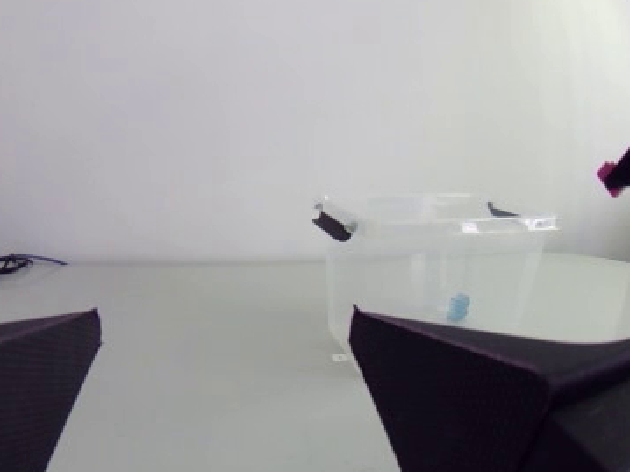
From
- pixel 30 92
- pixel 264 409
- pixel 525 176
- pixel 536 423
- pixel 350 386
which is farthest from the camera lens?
pixel 525 176

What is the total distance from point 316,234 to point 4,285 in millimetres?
629

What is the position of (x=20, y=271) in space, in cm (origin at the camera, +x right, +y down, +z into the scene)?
(-58.7, 8.0, 64.1)

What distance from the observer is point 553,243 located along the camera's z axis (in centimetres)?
100.3

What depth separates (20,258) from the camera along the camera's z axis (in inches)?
26.19

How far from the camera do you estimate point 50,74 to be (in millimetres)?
618

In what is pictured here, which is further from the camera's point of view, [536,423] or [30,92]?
[30,92]

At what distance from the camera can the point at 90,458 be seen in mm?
251

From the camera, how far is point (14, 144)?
632 millimetres

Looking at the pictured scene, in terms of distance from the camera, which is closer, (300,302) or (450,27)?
(300,302)

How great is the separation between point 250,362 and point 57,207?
1.815 feet

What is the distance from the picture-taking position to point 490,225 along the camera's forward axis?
15.49 inches

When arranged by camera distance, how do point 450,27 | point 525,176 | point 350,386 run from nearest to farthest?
point 350,386, point 450,27, point 525,176

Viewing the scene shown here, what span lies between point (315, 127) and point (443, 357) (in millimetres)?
740

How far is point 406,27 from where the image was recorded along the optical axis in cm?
76.5

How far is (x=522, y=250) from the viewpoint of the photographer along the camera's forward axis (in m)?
0.438

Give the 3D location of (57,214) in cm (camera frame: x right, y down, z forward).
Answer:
(-52.4, -4.0, 69.1)

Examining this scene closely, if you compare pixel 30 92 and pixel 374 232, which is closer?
pixel 374 232

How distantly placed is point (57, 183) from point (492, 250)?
0.772m

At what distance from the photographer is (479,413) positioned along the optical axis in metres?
0.061

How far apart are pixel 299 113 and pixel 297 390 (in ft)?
1.779

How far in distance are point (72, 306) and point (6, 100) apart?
481mm

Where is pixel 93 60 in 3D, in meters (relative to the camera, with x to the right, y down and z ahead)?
(-0.419, -0.349, 0.635)
